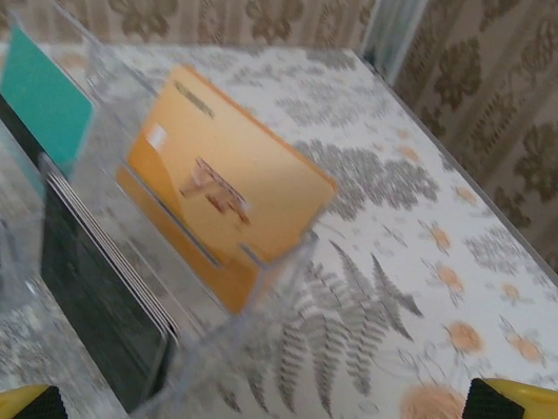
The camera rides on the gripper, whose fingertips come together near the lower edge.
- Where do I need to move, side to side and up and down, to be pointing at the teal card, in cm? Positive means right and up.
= [-10.2, 5.0]
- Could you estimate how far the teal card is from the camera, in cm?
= 18.8
